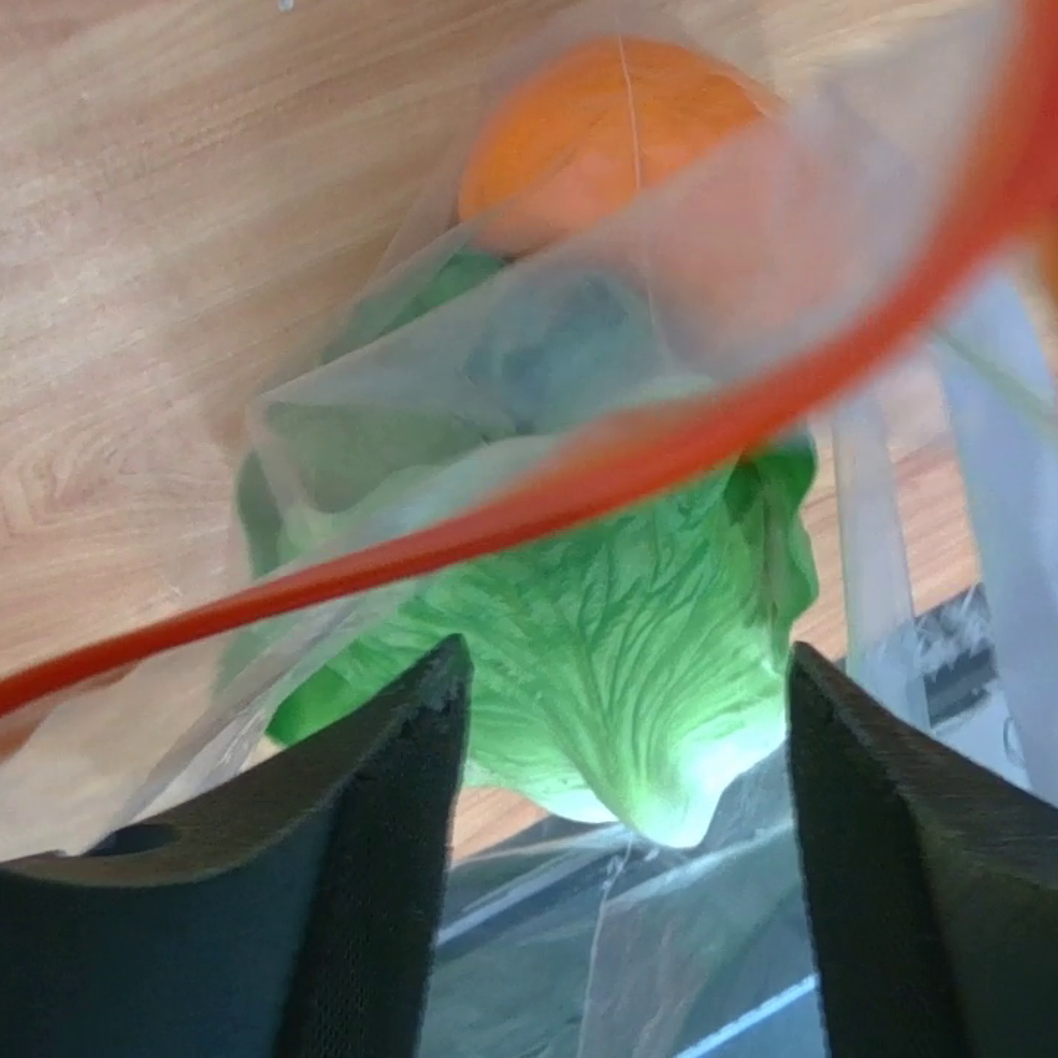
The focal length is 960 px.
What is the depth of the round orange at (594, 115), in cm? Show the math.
Physical size ≈ 3.4 cm
Edge pixels: (560, 58), (639, 192)
Size in the image = √((639 − 560)² + (192 − 58)²) = 156 px
Distance from the camera = focal length × physical size ÷ size in the image = 960 × 3.4 ÷ 156 = 20.9 cm
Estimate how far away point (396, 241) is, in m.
0.234
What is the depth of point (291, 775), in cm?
9.1
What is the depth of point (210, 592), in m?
0.256
